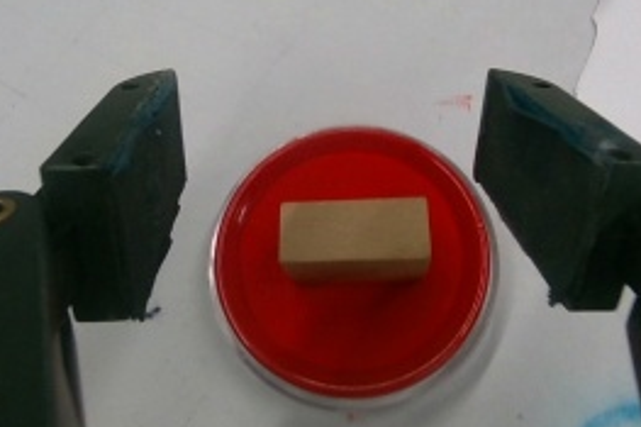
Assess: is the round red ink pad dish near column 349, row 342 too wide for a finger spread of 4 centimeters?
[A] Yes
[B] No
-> A
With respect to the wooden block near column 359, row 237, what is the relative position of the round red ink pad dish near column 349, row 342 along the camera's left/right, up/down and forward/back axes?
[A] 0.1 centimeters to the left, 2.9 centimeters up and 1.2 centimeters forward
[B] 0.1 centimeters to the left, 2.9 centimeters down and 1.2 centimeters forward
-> B
